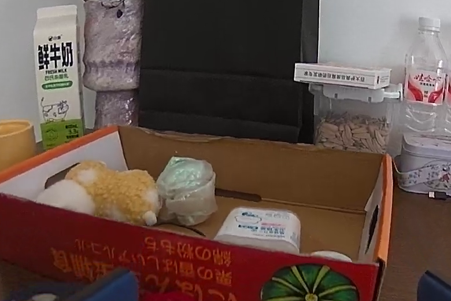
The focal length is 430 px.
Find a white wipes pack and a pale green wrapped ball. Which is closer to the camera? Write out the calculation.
White wipes pack: pixel (261, 226), depth ≈ 33.1 cm
Pale green wrapped ball: pixel (189, 188), depth ≈ 39.9 cm
Comparison: 33.1 < 39.9
Closer to the camera: white wipes pack
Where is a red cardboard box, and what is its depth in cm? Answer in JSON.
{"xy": [174, 257], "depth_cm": 26.3}
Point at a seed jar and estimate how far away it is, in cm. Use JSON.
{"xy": [351, 124], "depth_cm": 55.5}
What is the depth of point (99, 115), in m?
0.672
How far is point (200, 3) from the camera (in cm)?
57.2
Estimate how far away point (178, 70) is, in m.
0.609
